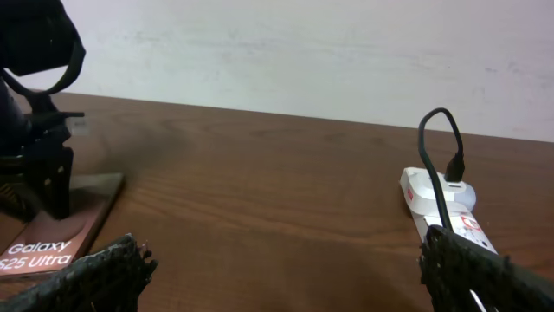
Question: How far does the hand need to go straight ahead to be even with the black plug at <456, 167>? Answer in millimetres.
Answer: Estimated 220 mm.

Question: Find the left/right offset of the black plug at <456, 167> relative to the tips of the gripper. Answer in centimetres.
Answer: Should be 21.2 cm to the right.

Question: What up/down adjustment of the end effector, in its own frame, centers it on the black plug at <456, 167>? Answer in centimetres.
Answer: Shift 7.8 cm down.

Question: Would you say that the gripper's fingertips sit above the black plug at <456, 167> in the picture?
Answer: No.

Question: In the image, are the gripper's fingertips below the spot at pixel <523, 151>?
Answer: Yes.

